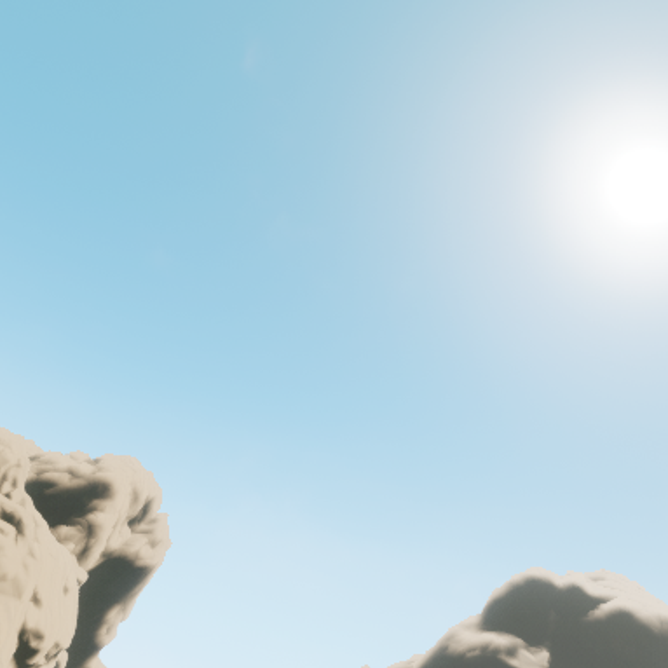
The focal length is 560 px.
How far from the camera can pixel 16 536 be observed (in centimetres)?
5490

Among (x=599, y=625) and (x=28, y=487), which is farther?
(x=599, y=625)

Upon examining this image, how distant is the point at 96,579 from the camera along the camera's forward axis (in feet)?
267

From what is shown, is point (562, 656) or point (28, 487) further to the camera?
point (562, 656)

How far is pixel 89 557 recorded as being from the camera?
7557 cm

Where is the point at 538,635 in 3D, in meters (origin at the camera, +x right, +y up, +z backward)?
(24.61, -37.08, -81.55)

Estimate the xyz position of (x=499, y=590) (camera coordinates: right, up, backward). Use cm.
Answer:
(2207, -3498, -8911)

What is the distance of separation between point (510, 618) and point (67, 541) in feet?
196

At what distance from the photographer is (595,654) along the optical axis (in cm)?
8038

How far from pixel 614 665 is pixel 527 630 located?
961 centimetres

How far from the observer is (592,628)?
83.3m

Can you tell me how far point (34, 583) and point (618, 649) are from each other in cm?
7000

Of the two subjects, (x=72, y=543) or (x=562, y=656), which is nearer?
(x=72, y=543)

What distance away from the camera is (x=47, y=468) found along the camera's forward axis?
7602cm

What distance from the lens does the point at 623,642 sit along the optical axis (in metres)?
81.0

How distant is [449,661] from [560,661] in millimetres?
12936

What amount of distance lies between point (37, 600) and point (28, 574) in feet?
10.2

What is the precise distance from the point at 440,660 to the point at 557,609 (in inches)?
753

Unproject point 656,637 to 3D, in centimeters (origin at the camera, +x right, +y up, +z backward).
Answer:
(3818, -3585, -8076)

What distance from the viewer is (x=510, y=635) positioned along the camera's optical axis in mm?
79198

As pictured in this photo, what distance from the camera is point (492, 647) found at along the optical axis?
251 feet
